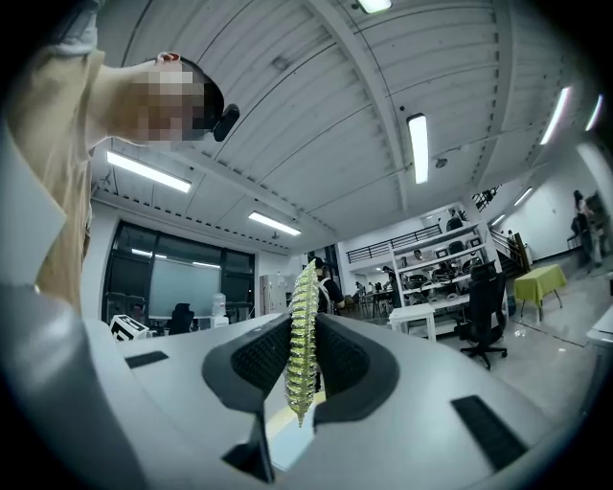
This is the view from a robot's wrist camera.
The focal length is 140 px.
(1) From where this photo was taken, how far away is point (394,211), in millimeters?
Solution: ~3257 millimeters.
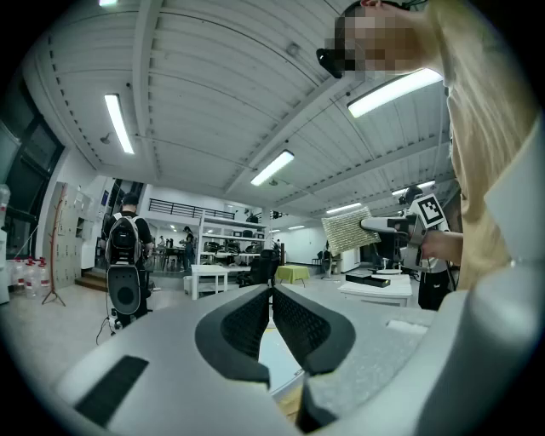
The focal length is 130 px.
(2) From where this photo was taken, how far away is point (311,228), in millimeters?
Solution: ~6046 millimeters.
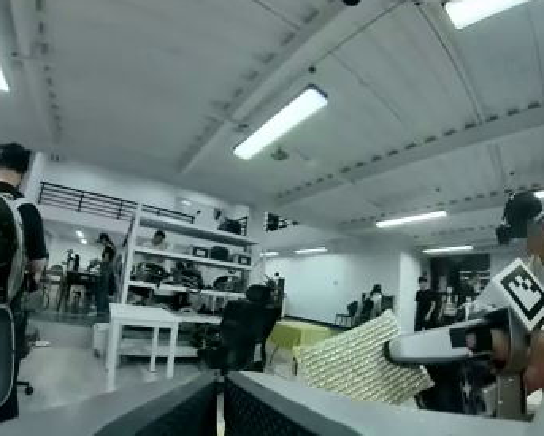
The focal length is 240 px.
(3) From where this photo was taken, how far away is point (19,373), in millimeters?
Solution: ~1134 millimeters.
